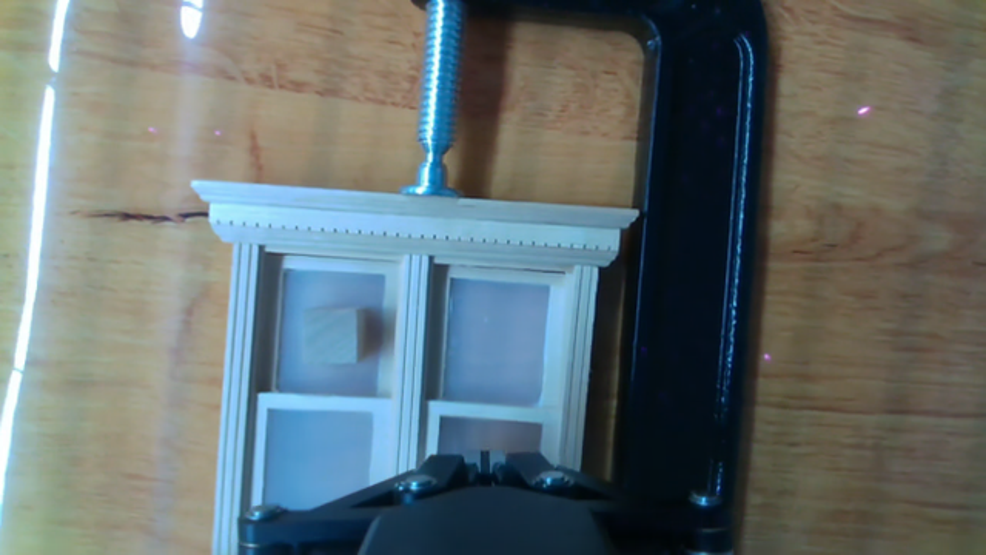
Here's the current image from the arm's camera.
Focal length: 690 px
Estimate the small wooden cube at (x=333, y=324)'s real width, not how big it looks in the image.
21 mm
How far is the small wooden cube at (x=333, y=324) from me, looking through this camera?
255 mm
